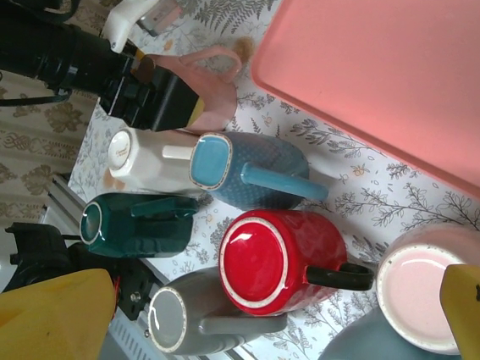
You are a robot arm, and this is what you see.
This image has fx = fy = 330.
Operator: Would you say the pink mug at (215,88) sits to the left of the gripper?
A. No B. Yes
Robot: B. Yes
Operator: To get the pink mug at (215,88) onto the red mug at (283,263), is the required image direction down or up?
A. up B. down
Robot: B. down
Operator: Which way in the frame, right or left, does the tray at (412,51) need to be nudged to align with the gripper?
A. right B. left
Robot: B. left
